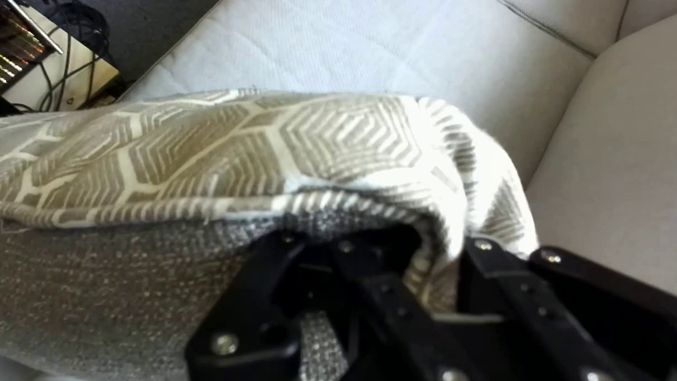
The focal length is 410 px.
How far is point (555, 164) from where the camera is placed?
620 mm

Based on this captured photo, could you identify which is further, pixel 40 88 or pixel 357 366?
pixel 40 88

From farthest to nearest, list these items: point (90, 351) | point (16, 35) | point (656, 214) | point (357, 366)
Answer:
point (16, 35), point (656, 214), point (90, 351), point (357, 366)

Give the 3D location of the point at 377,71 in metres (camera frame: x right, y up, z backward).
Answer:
(0.066, 0.200, -0.686)

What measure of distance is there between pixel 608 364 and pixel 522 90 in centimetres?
73.9

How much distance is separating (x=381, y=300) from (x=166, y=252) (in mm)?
85

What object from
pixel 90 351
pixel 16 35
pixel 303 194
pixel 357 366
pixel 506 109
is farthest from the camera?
pixel 16 35

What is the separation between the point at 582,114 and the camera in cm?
63.4

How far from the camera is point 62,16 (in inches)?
41.43

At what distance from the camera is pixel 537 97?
724mm

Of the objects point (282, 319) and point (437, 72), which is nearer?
point (282, 319)

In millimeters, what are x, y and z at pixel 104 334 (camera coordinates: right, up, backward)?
(-94, -58, -164)

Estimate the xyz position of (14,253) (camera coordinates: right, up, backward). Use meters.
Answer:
(-0.127, -0.025, -0.161)

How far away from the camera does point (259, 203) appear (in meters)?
0.123

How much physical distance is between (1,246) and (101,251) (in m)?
0.047

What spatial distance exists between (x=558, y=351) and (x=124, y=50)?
1.277 m

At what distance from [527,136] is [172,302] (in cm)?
69.0

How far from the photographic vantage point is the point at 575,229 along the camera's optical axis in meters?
0.494

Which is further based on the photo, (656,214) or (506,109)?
(506,109)

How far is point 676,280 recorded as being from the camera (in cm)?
35.2

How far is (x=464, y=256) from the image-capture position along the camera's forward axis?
0.124m

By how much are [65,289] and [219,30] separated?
1.937ft

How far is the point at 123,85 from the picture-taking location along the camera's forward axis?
0.991 m
